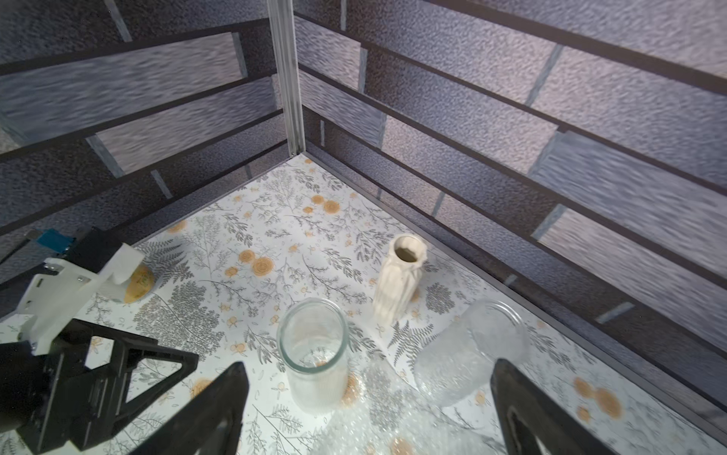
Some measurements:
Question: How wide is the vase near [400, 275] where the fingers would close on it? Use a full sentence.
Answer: To grasp the vase near [400, 275], the gripper must open about 5.4 cm.

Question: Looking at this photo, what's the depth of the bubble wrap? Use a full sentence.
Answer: The camera sees the bubble wrap at a depth of 37.1 cm.

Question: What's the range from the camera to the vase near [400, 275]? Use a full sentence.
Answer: Along the camera's viewing axis, the vase near [400, 275] is 34.3 cm out.

